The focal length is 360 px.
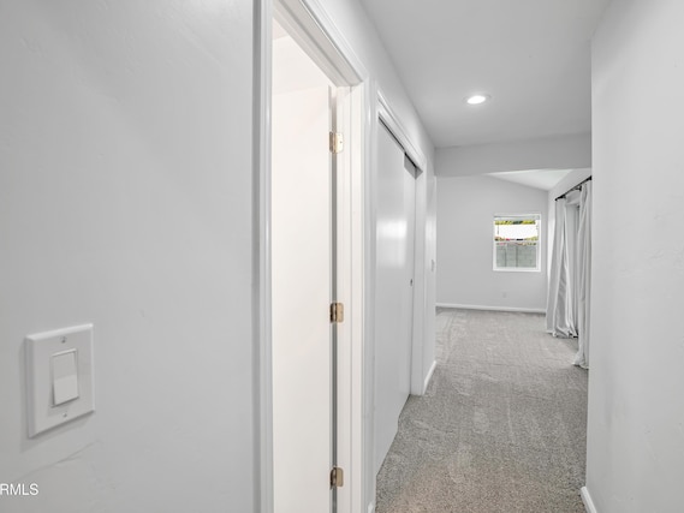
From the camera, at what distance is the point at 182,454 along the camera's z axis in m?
0.70

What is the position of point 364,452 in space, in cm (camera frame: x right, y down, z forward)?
(10, 89, 166)

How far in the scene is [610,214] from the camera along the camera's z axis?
1619mm

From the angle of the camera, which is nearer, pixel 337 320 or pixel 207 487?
pixel 207 487

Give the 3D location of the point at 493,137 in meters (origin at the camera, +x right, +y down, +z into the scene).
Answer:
(1.53, -1.20, 3.70)

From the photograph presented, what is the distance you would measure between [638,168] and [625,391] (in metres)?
0.86

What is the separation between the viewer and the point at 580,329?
4.33 metres

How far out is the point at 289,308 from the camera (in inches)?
65.6

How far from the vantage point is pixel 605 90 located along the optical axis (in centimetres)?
165

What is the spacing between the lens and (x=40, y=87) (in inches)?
18.1

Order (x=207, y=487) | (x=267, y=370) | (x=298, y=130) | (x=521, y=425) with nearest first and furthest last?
(x=207, y=487), (x=267, y=370), (x=298, y=130), (x=521, y=425)

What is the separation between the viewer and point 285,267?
1.67 m

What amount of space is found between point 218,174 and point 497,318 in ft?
21.8

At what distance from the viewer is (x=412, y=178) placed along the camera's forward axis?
3.14m

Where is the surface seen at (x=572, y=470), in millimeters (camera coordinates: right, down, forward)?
(1357, 1260, 2163)

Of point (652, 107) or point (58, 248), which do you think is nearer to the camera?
point (58, 248)

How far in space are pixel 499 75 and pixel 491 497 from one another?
2.48 meters

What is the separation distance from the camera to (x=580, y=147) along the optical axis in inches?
141

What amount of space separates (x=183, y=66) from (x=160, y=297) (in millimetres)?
432

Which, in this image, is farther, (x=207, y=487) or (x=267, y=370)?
(x=267, y=370)

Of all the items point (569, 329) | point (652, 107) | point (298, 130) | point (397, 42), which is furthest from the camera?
point (569, 329)

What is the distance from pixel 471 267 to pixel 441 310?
1126mm

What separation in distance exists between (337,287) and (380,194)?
639 millimetres
